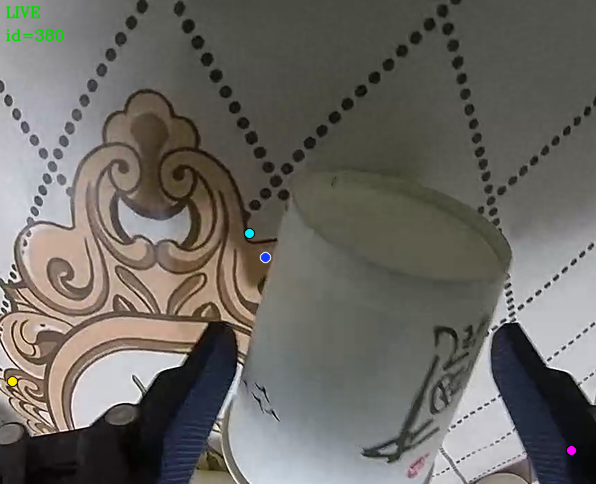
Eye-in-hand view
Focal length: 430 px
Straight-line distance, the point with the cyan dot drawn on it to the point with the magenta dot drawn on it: nine centimetres.
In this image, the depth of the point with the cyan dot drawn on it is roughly twelve centimetres.
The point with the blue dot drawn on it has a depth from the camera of twelve centimetres.
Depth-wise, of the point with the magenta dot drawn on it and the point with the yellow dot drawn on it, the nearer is the point with the magenta dot drawn on it.
